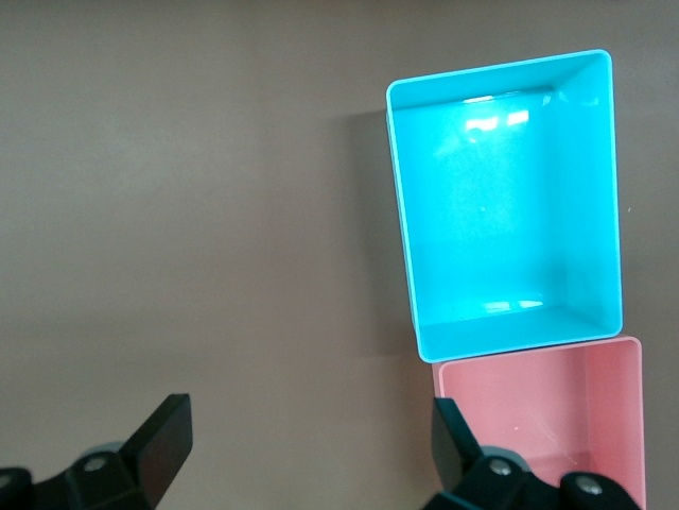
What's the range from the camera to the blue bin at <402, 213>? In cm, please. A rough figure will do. 46 cm.
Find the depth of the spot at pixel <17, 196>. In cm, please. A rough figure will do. 56 cm.
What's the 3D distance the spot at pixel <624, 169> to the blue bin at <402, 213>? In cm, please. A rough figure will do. 33 cm.
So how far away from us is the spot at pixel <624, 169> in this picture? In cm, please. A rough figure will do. 55 cm.
